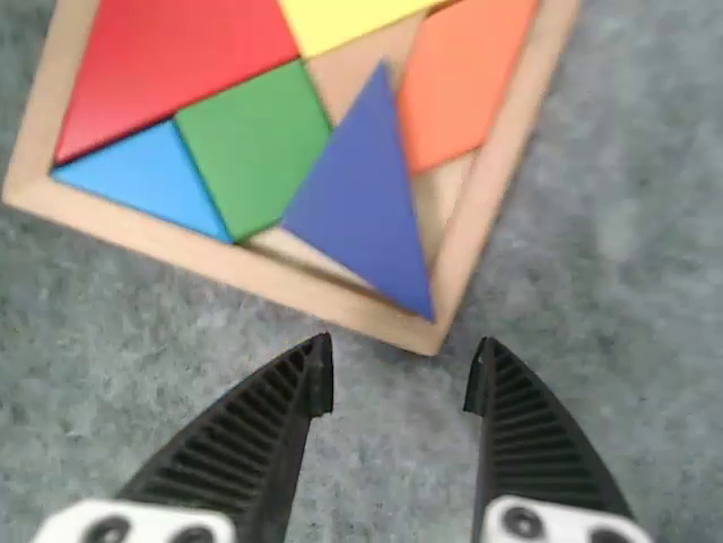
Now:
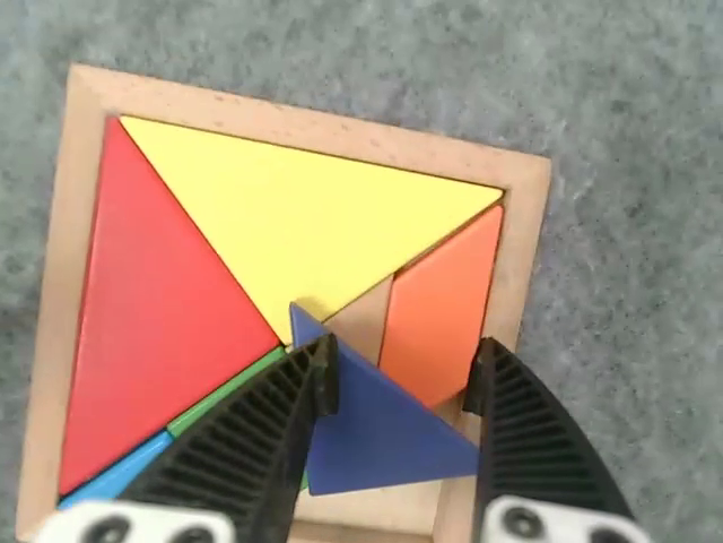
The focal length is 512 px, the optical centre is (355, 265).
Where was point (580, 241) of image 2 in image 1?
out of view
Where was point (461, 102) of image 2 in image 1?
out of view
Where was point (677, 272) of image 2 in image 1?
out of view
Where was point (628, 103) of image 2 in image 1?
out of view
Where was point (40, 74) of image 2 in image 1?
out of view
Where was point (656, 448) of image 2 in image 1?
[709, 143]
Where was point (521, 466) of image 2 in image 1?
on the gripper
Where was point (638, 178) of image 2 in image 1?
out of view
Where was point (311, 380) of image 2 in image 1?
on the gripper
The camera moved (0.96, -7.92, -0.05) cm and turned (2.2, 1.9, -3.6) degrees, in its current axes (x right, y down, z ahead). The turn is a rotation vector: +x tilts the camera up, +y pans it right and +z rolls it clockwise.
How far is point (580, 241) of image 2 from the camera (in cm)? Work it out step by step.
Match in image 1: out of view, so can't triangulate
Depth by eye ≈ 14.8 cm
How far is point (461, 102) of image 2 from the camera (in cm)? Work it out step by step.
Match in image 1: out of view, so can't triangulate
Depth by eye ≈ 14.1 cm
